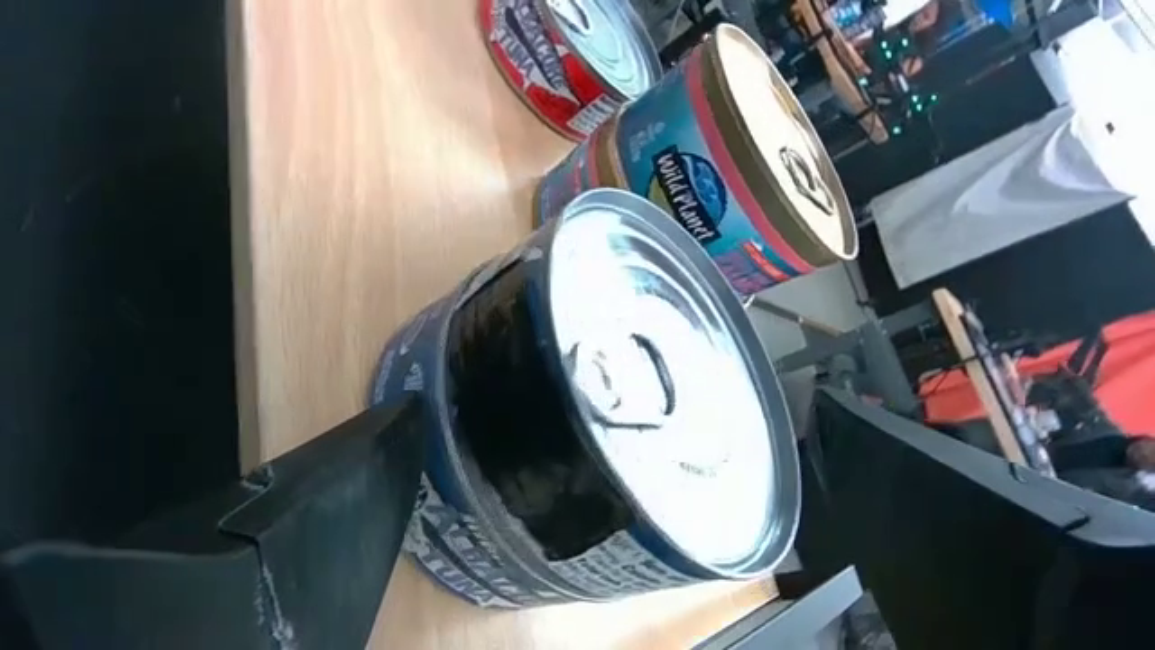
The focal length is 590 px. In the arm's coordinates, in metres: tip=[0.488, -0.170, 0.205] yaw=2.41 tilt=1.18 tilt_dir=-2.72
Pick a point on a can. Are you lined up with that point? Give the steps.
Can: at (610, 493)
Spot straight below the gripper: (633, 419)
Error right in the picture ≈ -0.009 m
Error up in the picture ≈ -0.017 m
Picture right, in the arm's axes = (cos(yaw), sin(yaw)) = (cos(2.41), sin(2.41)) = (-0.744, 0.668)
Picture up, in the arm's axes = (-sin(yaw), cos(yaw)) = (-0.668, -0.744)
Move = error right × picture right + error up × picture up = -0.009 × (-0.744, 0.668) + (-0.017) × (-0.668, -0.744) = (0.018, 0.007) m
Target = tip + move = (0.488, -0.170) + (0.018, 0.007) = (0.506, -0.163) m
Length of the move = √(0.018² + 0.007²) = 0.019 m
Lined up (within 0.02 m)? 0.019 < 0.02, so yes
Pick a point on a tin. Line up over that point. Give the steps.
Tin: at (724, 159)
Spot straight below the gripper: (633, 419)
Error right in the picture ≈ 0.025 m
Error up in the picture ≈ 0.082 m
Picture right, in the arm's axes = (cos(yaw), sin(yaw)) = (cos(2.41), sin(2.41)) = (-0.744, 0.668)
Picture up, in the arm's axes = (-sin(yaw), cos(yaw)) = (-0.668, -0.744)
Move = error right × picture right + error up × picture up = 0.025 × (-0.744, 0.668) + 0.082 × (-0.668, -0.744) = (-0.073, -0.044) m
Target = tip + move = (0.488, -0.170) + (-0.073, -0.044) = (0.415, -0.214) m
Length of the move = √((-0.073)² + (-0.044)²) = 0.085 m
Lined up to begin with (within 0.02 m)? 0.085 ≥ 0.02, so no
